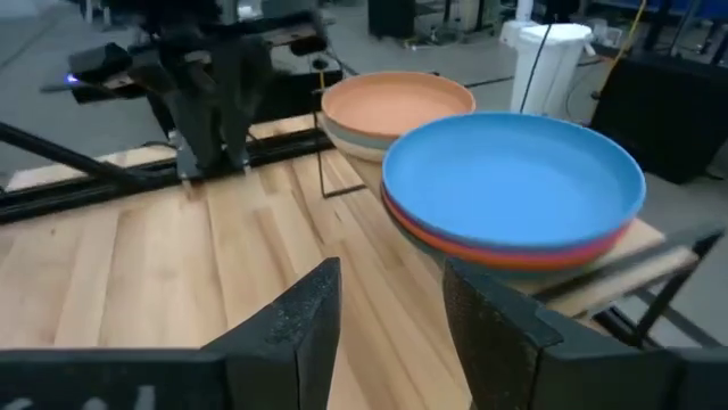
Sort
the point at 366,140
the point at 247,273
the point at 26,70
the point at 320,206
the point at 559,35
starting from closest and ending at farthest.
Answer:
the point at 366,140
the point at 247,273
the point at 320,206
the point at 559,35
the point at 26,70

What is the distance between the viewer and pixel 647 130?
2122mm

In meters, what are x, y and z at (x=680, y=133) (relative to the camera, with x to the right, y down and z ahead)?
(1.760, -0.406, 2.022)

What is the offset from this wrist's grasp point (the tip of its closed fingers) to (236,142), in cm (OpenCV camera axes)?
(-10.6, -6.7, 16.7)

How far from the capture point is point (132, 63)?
0.865 ft

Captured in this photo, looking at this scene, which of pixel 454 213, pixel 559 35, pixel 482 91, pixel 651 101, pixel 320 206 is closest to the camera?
pixel 454 213

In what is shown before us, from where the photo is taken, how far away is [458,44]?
416.7 cm

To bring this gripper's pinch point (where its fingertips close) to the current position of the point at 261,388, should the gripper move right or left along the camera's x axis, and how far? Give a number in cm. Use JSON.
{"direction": "left", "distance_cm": 2.3}

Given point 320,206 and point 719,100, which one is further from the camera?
point 719,100

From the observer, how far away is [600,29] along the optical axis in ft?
11.95

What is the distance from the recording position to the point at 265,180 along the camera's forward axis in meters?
0.66

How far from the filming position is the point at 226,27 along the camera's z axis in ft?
0.85

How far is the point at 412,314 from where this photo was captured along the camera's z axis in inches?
17.01

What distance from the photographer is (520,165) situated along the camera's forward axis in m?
0.35

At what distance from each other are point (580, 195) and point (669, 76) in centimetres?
233.5

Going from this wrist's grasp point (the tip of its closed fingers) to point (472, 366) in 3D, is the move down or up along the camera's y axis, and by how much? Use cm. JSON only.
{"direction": "down", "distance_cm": 1.9}

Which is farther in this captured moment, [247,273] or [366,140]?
[247,273]

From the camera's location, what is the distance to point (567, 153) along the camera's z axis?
0.34 m

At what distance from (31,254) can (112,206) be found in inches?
4.89

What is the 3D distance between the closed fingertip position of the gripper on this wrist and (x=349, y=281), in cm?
37.3

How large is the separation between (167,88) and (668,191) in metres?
2.54

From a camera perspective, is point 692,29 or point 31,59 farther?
point 31,59

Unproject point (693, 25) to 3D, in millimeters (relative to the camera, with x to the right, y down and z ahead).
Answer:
(2888, -1587, 3203)

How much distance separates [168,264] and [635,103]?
2.55m

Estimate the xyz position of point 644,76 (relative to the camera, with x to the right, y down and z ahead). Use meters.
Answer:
(1.580, -0.732, 2.051)

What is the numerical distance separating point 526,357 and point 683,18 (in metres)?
4.37

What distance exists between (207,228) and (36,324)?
0.22 metres
